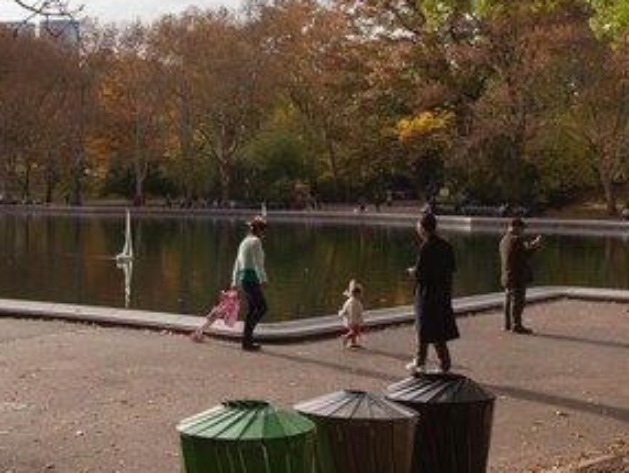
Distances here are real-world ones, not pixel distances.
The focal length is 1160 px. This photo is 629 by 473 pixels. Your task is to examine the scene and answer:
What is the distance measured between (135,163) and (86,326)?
2234 inches

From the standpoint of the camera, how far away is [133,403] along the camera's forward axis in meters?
11.3

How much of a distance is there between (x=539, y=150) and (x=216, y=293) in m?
39.0

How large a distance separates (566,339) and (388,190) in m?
57.7

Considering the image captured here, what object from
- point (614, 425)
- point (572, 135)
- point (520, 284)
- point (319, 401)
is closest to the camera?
point (319, 401)

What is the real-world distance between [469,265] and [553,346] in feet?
68.8

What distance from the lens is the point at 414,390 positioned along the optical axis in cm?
670

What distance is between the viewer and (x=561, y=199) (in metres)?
67.8

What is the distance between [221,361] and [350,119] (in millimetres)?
56016

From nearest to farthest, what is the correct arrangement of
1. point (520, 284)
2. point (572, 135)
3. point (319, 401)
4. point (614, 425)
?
point (319, 401) < point (614, 425) < point (520, 284) < point (572, 135)

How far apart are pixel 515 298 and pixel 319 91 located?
54003 mm

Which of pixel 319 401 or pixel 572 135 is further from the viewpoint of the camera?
pixel 572 135

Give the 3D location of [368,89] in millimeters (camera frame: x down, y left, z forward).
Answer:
(-8473, -3067, 67297)

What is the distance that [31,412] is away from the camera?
1075 centimetres

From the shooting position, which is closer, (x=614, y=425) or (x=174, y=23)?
(x=614, y=425)

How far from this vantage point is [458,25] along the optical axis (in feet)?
211

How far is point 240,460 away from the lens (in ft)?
17.2

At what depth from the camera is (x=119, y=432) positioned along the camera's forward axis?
10003 millimetres

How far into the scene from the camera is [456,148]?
63555mm

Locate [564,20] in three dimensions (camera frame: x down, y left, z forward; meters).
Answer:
(-10.83, -12.43, 59.64)

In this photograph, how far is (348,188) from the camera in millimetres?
74620

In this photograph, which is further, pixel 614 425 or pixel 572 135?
pixel 572 135

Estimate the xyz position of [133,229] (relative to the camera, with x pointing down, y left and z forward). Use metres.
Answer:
(-0.30, 8.58, 54.73)
